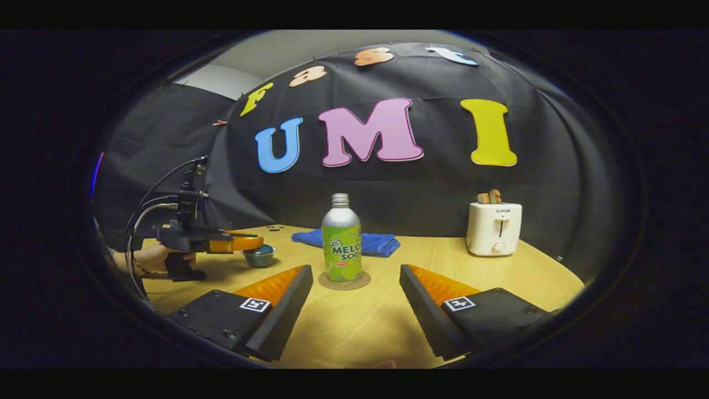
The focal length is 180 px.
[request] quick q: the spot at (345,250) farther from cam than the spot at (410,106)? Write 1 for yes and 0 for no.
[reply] 0
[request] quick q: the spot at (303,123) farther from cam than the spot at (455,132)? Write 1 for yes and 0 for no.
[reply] 1
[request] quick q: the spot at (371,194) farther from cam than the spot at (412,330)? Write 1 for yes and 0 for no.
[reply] 1
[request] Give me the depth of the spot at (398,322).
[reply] Estimated at 16.8 cm.
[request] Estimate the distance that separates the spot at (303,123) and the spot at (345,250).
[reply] Close to 64.9 cm.
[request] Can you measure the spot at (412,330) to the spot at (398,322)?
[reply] Best guess: 2.5 cm.
